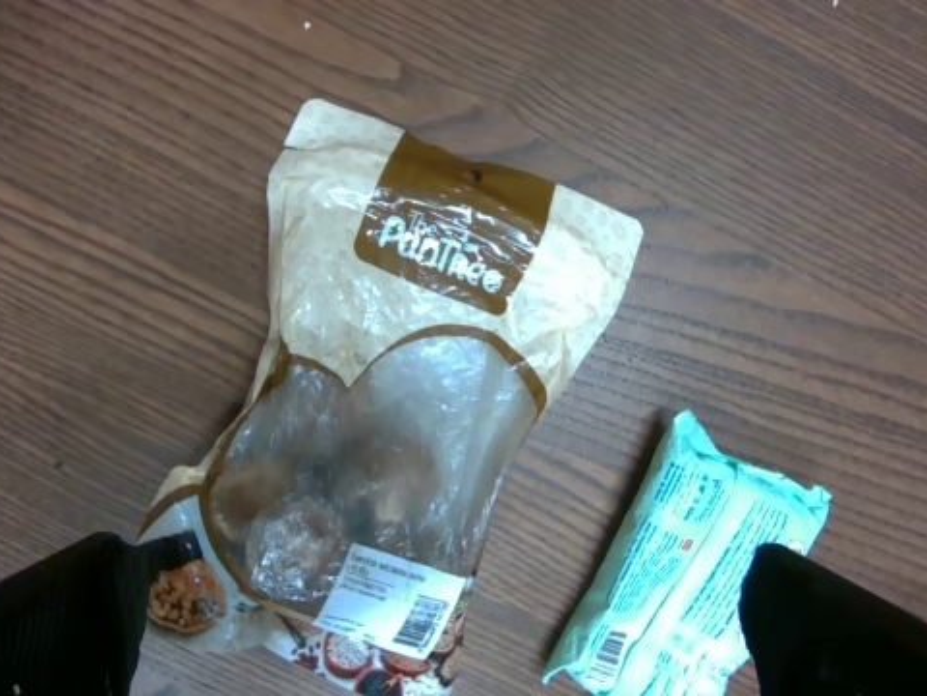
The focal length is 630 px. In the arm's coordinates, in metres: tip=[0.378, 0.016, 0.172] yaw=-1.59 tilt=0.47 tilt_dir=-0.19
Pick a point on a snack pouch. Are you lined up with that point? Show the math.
Snack pouch: at (396, 387)
Spot straight below the gripper: (402, 440)
Offset right in the picture ~ -0.002 m
Offset up in the picture ~ 0.020 m
Picture right, in the arm's axes = (cos(yaw), sin(yaw)) = (cos(-1.59), sin(-1.59)) = (-0.019, -1.000)
Picture up, in the arm's axes = (-sin(yaw), cos(yaw)) = (1.000, -0.019)
Move = offset right * picture right + offset up * picture up = -0.002 * (-0.019, -1.000) + 0.020 * (1.000, -0.019) = (0.020, 0.002) m
Target = tip + move = (0.378, 0.016) + (0.020, 0.002) = (0.398, 0.018) m
Distance to move = sqrt(0.020**2 + 0.002**2) = 0.02010 m
Lined up (within 0.02 m)? 0.02010 >= 0.02, so no
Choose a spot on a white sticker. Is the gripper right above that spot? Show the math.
White sticker: at (396, 609)
Spot straight below the gripper: (402, 440)
Offset right in the picture ~ -0.002 m
Offset up in the picture ~ -0.064 m
Picture right, in the arm's axes = (cos(yaw), sin(yaw)) = (cos(-1.59), sin(-1.59)) = (-0.019, -1.000)
Picture up, in the arm's axes = (-sin(yaw), cos(yaw)) = (1.000, -0.019)
Move = offset right * picture right + offset up * picture up = -0.002 * (-0.019, -1.000) + (-0.064) * (1.000, -0.019) = (-0.064, 0.003) m
Target = tip + move = (0.378, 0.016) + (-0.064, 0.003) = (0.314, 0.019) m
Distance to move = sqrt((-0.064)**2 + 0.003**2) = 0.064 m
Lined up (within 0.02 m)? 0.064 >= 0.02, so no
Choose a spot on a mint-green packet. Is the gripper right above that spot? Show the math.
Mint-green packet: at (690, 561)
Spot straight below the gripper: (402, 440)
Offset right in the picture ~ 0.119 m
Offset up in the picture ~ -0.051 m
Picture right, in the arm's axes = (cos(yaw), sin(yaw)) = (cos(-1.59), sin(-1.59)) = (-0.019, -1.000)
Picture up, in the arm's axes = (-sin(yaw), cos(yaw)) = (1.000, -0.019)
Move = offset right * picture right + offset up * picture up = 0.119 * (-0.019, -1.000) + (-0.051) * (1.000, -0.019) = (-0.053, -0.118) m
Target = tip + move = (0.378, 0.016) + (-0.053, -0.118) = (0.325, -0.102) m
Distance to move = sqrt((-0.053)**2 + (-0.118)**2) = 0.129 m
Lined up (within 0.02 m)? 0.129 >= 0.02, so no
